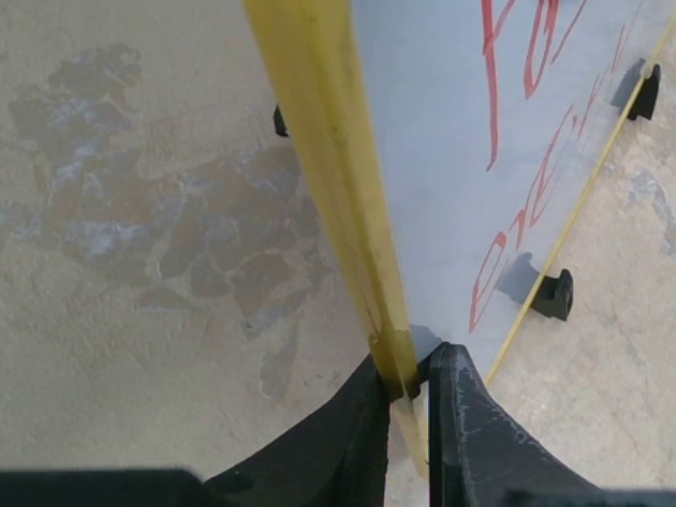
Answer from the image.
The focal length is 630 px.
The table at (43, 189) appears at a camera distance of 28 cm.
The surface at (543, 457) appears at a camera distance of 8 cm.
The surface at (621, 468) appears at a camera distance of 30 cm.
The surface at (125, 427) appears at a camera distance of 26 cm.
The surface at (32, 375) appears at a camera distance of 26 cm.
